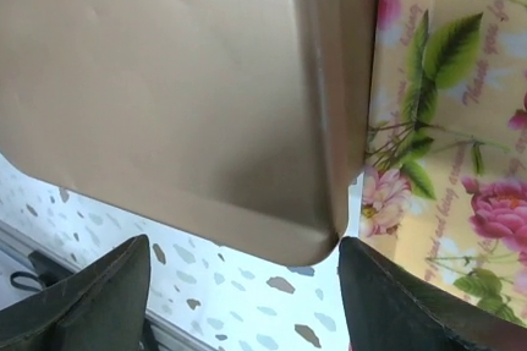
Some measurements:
**Question:** how far is the lid at column 158, row 49 in front of gripper along the direction its pointing
Round it.
**Answer:** 0.03 m.

**Question:** Tell me if the tool tip is pointed at the lid at column 158, row 49 with no more than 0.03 m of miss. Reply YES or NO.
**Answer:** NO.

